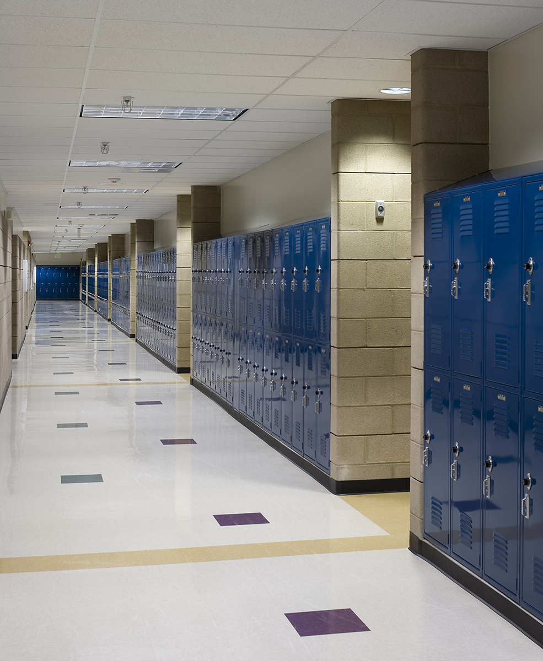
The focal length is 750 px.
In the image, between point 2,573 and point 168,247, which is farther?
point 168,247

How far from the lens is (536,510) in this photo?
113 inches

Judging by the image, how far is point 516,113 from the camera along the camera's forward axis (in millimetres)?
3641

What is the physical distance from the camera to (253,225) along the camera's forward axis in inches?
323

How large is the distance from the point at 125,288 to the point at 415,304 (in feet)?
48.3

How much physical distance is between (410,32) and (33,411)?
5837 millimetres

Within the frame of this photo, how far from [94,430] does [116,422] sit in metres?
0.42

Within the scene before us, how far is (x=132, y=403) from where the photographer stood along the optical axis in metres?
8.51

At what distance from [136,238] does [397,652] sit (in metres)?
13.2

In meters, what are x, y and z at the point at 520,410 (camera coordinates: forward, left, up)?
(2.98, -0.99, -0.32)

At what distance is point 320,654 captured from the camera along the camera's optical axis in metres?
2.82

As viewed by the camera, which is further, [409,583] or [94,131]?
[94,131]

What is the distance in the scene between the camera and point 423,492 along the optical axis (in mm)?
3871

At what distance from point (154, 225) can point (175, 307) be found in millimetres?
4458

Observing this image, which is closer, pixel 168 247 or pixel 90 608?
pixel 90 608

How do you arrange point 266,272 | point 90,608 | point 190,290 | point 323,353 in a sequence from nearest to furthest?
point 90,608, point 323,353, point 266,272, point 190,290

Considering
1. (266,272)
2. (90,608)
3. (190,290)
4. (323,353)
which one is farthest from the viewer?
(190,290)

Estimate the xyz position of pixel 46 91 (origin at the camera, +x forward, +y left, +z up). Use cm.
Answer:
(457, 137, 146)

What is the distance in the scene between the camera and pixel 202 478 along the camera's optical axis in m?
5.34

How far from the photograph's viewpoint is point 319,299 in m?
5.30

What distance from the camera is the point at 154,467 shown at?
222 inches

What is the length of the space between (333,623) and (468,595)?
0.70 metres

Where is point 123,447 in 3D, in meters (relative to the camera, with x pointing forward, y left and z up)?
(6.29, 1.24, -0.98)
